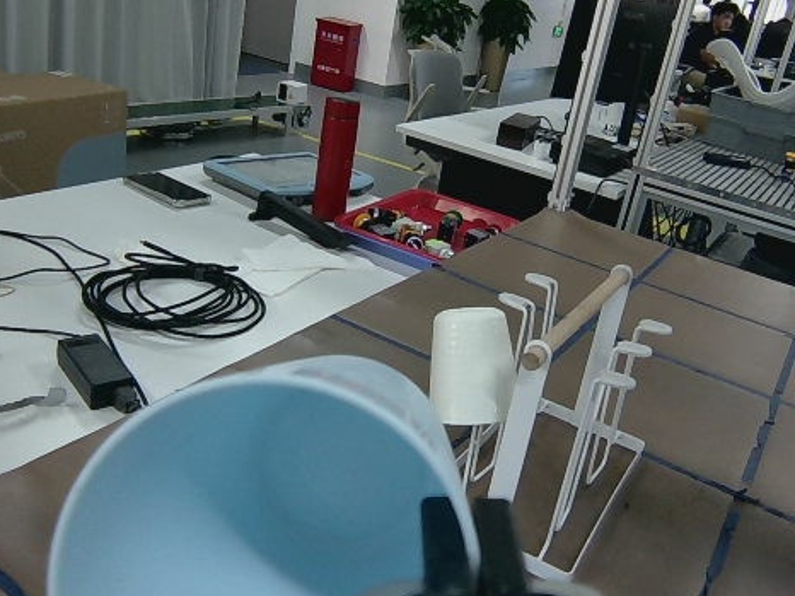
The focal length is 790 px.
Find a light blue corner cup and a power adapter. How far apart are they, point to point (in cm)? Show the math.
Light blue corner cup: pixel (260, 494), depth ≈ 20.6 cm
Power adapter: pixel (89, 361), depth ≈ 84.3 cm
Difference in the image plane ≈ 31.1 cm
Depth difference = 84.3 − 20.6 = 63.7 cm
Distance = √(difference in the image plane² + depth difference²) = √(31.1² + 63.7²) = 70.9 cm
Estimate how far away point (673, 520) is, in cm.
69.0
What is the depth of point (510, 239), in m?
1.303
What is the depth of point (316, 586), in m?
0.200
